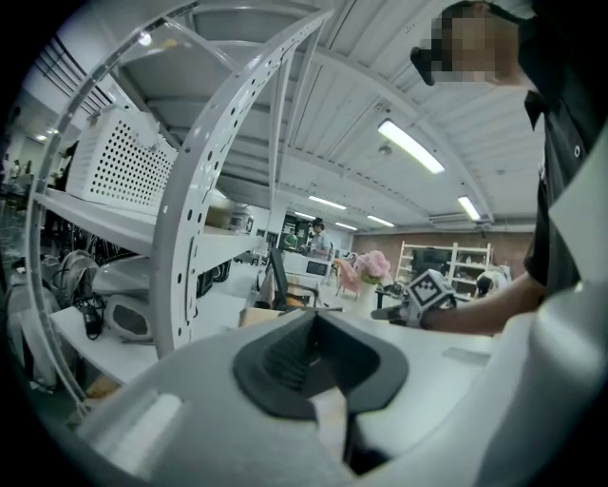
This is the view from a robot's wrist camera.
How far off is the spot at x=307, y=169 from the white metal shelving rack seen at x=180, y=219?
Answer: 3.64 metres
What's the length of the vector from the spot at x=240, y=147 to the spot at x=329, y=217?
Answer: 4.31 metres
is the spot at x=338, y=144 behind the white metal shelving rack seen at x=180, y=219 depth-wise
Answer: Yes
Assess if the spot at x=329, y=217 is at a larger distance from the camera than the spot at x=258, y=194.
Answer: Yes
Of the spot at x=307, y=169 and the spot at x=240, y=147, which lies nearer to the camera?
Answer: The spot at x=240, y=147
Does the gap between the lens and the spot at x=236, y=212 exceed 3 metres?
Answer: No
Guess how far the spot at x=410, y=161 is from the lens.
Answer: 2.05 metres
